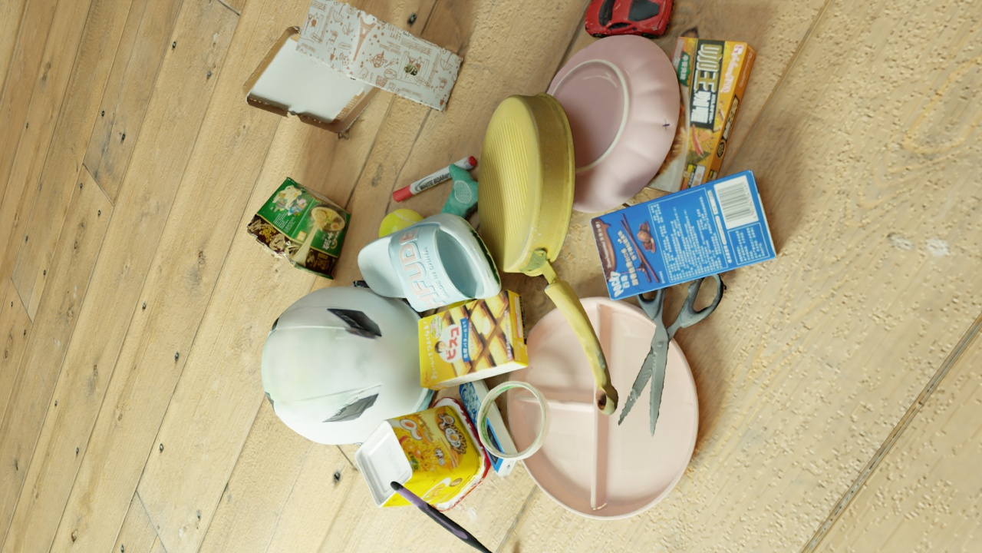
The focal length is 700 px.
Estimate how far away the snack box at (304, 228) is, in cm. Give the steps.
Edge pixels: (247, 225), (332, 277)
True size ≈ 14.9 cm
Size in pixels = √((332 − 247)² + (277 − 225)²) = 100 px
Distance = focal length × true size / size in pixels = 700 × 14.9 / 100 = 104.3 cm
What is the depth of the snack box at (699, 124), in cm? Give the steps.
Edge pixels: (714, 39), (684, 189)
True size ≈ 15.2 cm
Size in pixels = √((714 − 684)² + (189 − 39)²) = 153 px
Distance = focal length × true size / size in pixels = 700 × 15.2 / 153 = 69.5 cm
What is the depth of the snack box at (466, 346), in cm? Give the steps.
Edge pixels: (419, 352), (523, 327)
True size ≈ 12.6 cm
Size in pixels = √((523 − 419)² + (352 − 327)²) = 107 px
Distance = focal length × true size / size in pixels = 700 × 12.6 / 107 = 82.4 cm
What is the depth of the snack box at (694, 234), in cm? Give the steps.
Edge pixels: (599, 258), (765, 213)
True size ≈ 16.4 cm
Size in pixels = √((765 − 599)² + (258 − 213)²) = 172 px
Distance = focal length × true size / size in pixels = 700 × 16.4 / 172 = 66.7 cm
